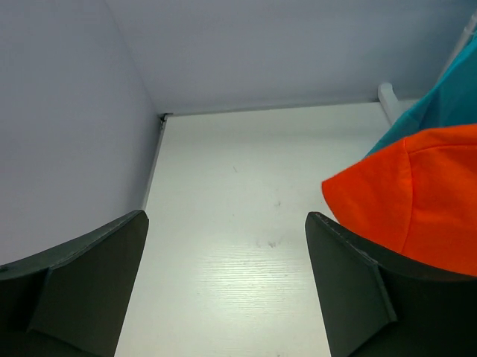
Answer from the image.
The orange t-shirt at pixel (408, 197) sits 25 centimeters from the gripper's fingertips.
